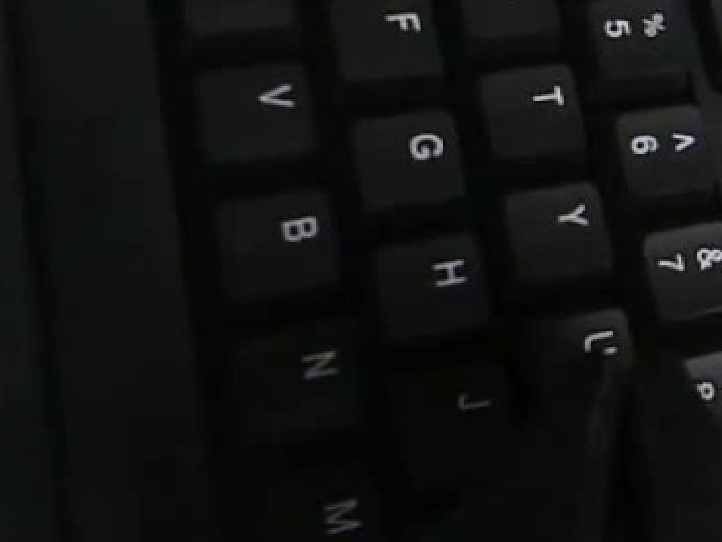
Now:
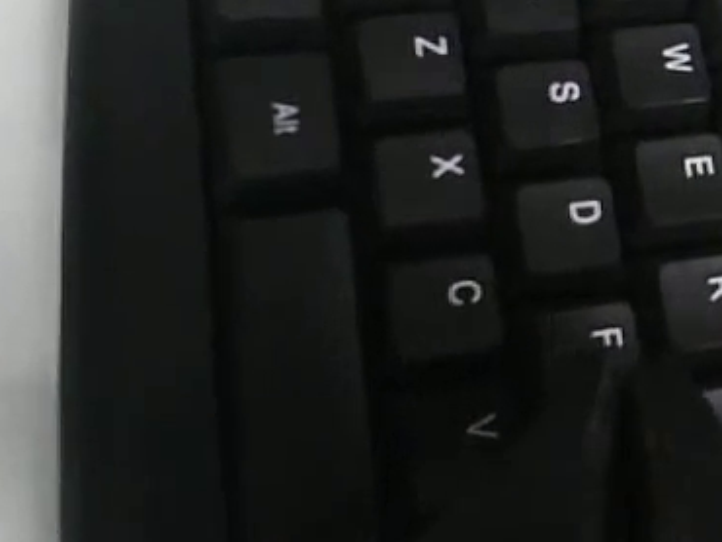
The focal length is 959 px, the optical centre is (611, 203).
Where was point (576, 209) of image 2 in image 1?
out of view
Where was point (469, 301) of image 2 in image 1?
out of view
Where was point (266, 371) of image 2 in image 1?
[51, 40]
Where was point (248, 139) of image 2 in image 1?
out of view
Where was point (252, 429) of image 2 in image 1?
[38, 93]
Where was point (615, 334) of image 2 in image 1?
[411, 20]
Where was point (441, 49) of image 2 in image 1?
out of view
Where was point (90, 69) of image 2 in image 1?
out of view
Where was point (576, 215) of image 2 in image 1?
out of view
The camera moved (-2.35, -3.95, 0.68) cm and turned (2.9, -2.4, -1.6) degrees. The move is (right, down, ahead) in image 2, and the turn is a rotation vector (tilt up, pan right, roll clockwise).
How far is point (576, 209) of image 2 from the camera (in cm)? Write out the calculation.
Same point in image 1: out of view, so can't triangulate
Depth ≈ 14.2 cm
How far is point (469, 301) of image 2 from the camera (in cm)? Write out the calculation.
Same point in image 1: out of view, so can't triangulate
Depth ≈ 13.5 cm
